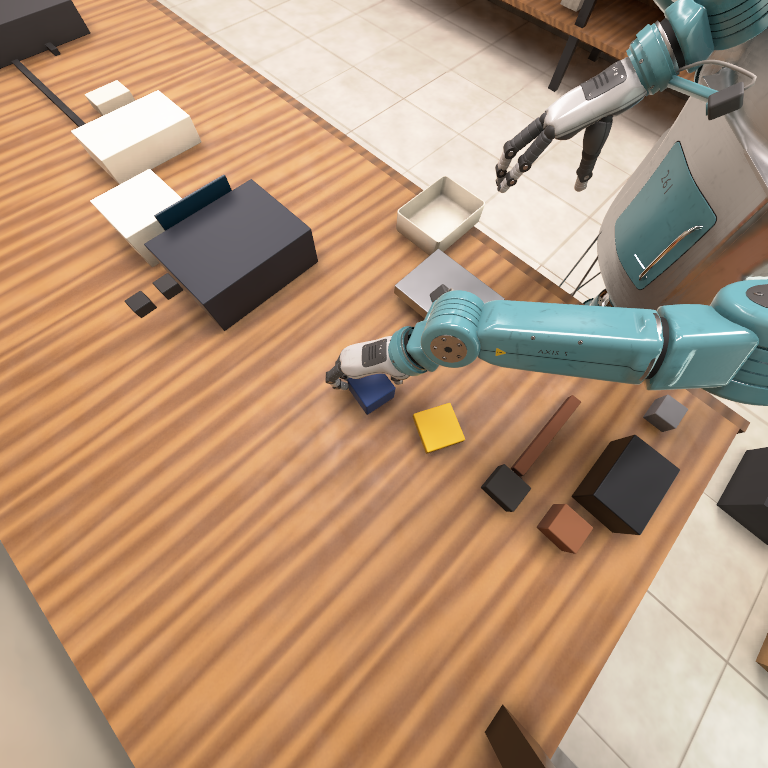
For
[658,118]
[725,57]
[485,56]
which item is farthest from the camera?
[485,56]

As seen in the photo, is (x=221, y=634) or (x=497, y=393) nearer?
(x=221, y=634)

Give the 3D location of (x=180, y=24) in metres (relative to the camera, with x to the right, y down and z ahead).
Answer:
(-0.615, -1.087, 0.999)

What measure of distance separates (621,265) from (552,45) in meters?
3.11

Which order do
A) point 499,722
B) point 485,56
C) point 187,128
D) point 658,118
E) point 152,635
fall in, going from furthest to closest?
point 485,56, point 658,118, point 187,128, point 152,635, point 499,722

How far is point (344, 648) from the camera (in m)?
0.47

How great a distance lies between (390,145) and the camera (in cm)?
210.8

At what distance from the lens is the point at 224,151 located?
0.81m

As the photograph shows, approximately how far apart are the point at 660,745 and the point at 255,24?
464.2 cm

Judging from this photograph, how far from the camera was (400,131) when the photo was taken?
2.16 meters

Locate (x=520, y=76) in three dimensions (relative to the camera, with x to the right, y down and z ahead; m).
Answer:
(1.000, -2.253, 2.420)

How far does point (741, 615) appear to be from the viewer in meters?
1.25

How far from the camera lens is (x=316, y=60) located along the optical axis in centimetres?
240.6

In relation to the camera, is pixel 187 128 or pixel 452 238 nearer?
pixel 452 238

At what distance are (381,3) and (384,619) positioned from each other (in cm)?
412.8

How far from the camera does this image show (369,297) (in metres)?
0.67

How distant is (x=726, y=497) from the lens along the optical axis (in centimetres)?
137.3

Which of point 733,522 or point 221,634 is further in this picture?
point 733,522

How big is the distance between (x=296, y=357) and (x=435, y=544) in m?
0.40

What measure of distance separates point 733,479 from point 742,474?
0.04 meters

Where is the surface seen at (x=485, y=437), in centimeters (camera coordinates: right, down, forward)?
(17.8, 9.4, 57.9)

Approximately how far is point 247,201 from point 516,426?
658 mm

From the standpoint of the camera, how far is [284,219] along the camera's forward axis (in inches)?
24.53
